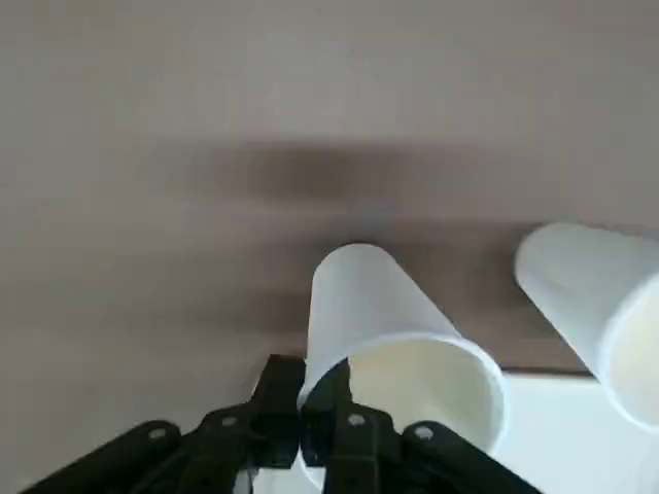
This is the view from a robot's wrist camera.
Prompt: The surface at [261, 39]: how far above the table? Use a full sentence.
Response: The surface at [261, 39] is 0 millimetres above the table.

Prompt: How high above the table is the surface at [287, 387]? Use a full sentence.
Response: Measured up from the table, the surface at [287, 387] is at 133 millimetres.

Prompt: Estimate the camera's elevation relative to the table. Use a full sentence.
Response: The lens's height over the table is 238 millimetres.

